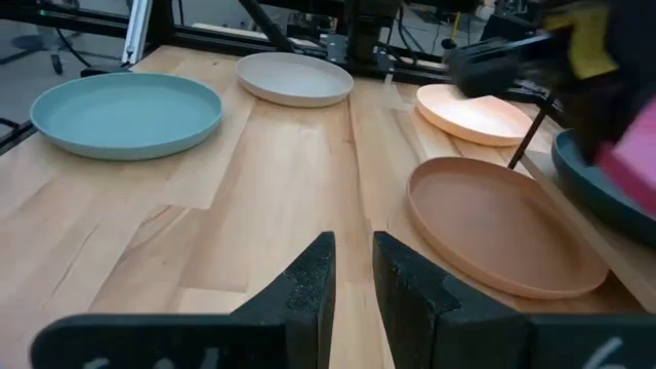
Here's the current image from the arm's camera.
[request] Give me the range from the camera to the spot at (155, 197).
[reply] 285 millimetres or so.
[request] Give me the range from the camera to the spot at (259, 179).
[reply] 328 millimetres or so.
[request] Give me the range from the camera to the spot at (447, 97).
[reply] 597 millimetres or so.
